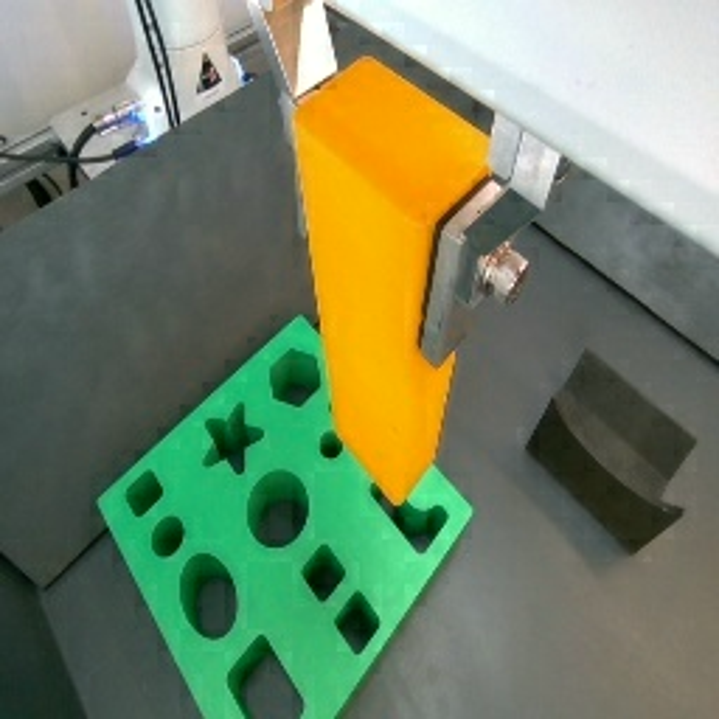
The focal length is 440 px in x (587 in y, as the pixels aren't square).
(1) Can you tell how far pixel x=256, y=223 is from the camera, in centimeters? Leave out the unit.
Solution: 47.4
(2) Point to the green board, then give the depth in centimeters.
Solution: x=282, y=551, 35.8 cm
